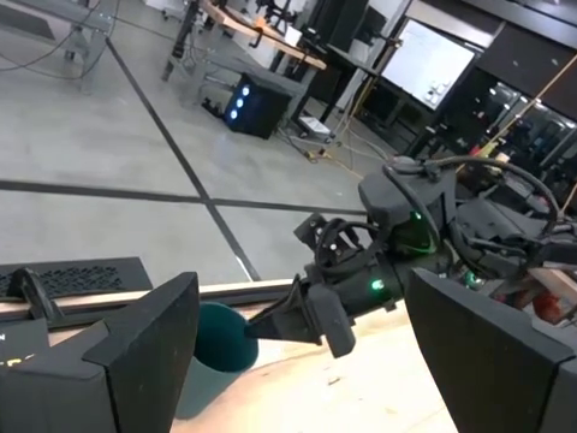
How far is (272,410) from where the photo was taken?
0.46m

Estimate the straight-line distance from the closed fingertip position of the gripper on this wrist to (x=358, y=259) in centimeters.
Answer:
25.6

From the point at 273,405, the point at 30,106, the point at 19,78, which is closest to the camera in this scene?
the point at 273,405

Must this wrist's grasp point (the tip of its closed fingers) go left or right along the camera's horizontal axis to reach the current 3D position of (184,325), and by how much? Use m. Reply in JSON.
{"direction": "left", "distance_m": 0.028}

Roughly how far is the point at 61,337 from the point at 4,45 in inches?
119.06

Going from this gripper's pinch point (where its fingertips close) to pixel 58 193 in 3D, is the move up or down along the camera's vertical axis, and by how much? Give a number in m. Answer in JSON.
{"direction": "up", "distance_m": 0.131}

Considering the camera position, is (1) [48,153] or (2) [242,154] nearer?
(1) [48,153]

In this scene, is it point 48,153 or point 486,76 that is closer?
point 48,153

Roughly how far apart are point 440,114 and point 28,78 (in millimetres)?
3977

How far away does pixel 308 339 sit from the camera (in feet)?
1.21

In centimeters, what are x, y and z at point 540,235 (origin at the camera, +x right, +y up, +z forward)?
(24.0, -1.8, 38.3)

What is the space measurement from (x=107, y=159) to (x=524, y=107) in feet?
14.32

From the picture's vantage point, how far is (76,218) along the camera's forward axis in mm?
1709

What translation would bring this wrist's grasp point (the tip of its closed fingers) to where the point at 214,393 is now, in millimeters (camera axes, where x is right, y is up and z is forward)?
(-76, -151, 259)

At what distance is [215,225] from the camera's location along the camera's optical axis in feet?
7.35

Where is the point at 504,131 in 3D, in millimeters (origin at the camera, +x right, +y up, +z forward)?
(2359, 929, 4387)

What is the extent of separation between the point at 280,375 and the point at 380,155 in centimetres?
519.3

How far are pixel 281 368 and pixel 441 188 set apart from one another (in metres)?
0.33

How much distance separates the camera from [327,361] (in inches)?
22.76

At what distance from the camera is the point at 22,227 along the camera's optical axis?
1.51 meters

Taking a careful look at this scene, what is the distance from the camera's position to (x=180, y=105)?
11.165 feet

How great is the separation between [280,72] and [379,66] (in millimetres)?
1098

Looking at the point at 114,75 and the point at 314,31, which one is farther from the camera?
the point at 314,31

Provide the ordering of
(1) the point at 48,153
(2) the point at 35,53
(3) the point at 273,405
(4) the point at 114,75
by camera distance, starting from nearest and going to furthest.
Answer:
(3) the point at 273,405 → (1) the point at 48,153 → (2) the point at 35,53 → (4) the point at 114,75

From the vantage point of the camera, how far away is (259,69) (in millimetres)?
3555

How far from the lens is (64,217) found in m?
1.68

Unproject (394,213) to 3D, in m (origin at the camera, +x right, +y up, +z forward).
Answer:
(0.085, 0.002, 0.319)
